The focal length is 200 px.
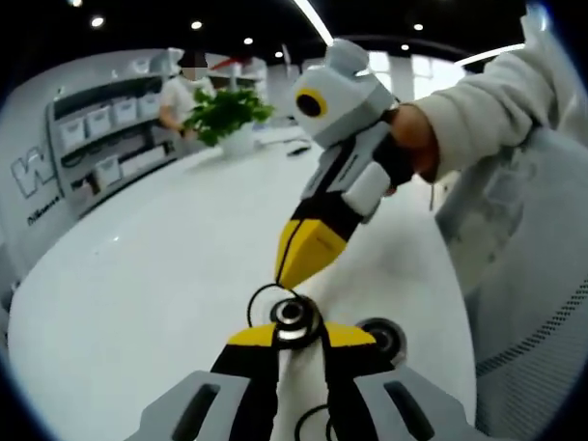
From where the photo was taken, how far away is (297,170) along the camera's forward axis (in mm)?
496

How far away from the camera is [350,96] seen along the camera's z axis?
12.3 centimetres

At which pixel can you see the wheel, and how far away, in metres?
(293,319), 0.130 metres

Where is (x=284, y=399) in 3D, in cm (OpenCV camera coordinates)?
(-0.7, 11.5, 9.5)

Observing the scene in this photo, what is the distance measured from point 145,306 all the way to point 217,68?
13.108 feet

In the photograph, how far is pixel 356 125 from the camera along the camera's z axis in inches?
5.65

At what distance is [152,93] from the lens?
1796 mm

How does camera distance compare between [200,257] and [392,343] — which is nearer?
[392,343]

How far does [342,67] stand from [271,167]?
44.2cm

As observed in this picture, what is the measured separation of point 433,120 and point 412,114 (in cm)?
2.0

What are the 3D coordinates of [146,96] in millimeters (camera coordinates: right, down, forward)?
(-1547, -1322, 1445)

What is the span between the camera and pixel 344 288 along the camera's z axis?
17.5 centimetres

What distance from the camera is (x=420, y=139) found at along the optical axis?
144 mm

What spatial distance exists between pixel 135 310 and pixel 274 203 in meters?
0.267

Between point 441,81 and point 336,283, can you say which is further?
point 441,81

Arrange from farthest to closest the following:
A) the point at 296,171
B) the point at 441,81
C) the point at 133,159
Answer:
the point at 441,81
the point at 133,159
the point at 296,171

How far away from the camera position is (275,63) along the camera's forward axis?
402.5 cm

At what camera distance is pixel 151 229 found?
13.09 inches
